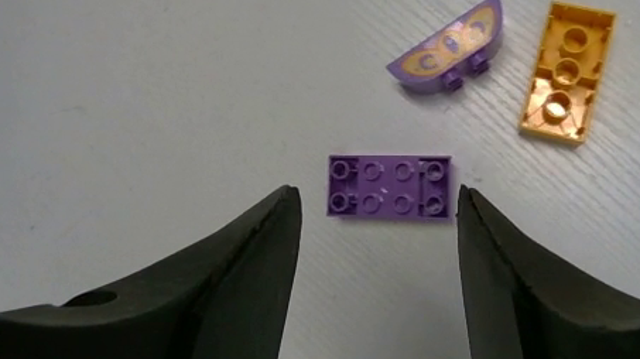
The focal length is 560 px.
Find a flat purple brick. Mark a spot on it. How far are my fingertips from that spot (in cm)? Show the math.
Where the fingertips would meet: pixel (378, 200), depth ~ 14.9 cm
Flat purple brick: pixel (389, 185), depth ~ 27.9 cm
Ahead = object depth - fingertip depth = 27.9 - 14.9 = 13.0 cm
Right of the fingertips ~ 0.0 cm
Down from the fingertips ~ 0.7 cm
Distance = sqrt(ahead**2 + right**2 + down**2) = sqrt(13.0**2 + 0.0**2 + 0.7**2) = 13.0 cm
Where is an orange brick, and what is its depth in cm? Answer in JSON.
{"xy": [567, 72], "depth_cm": 27.4}
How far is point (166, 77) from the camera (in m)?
0.331
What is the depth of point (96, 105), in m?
0.339
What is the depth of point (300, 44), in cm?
31.5
